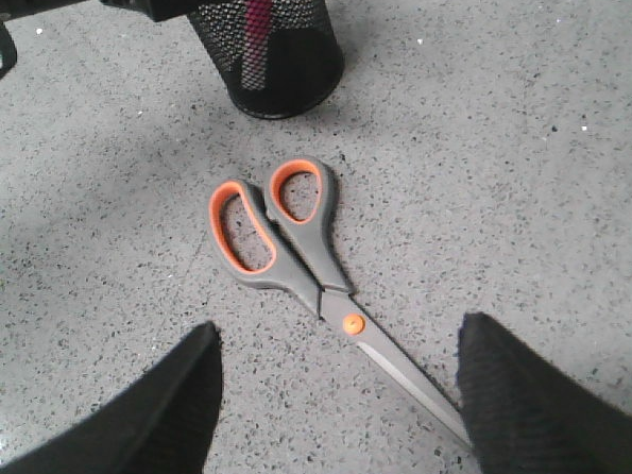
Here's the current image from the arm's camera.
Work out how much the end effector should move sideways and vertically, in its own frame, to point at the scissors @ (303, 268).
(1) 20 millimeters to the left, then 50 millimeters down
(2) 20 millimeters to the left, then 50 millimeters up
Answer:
1
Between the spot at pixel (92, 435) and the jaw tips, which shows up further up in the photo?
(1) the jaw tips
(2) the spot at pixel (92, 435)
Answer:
1
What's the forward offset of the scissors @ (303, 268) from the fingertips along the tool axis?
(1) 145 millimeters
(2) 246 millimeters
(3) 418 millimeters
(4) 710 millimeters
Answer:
1
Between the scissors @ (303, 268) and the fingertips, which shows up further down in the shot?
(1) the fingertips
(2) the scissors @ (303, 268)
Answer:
1
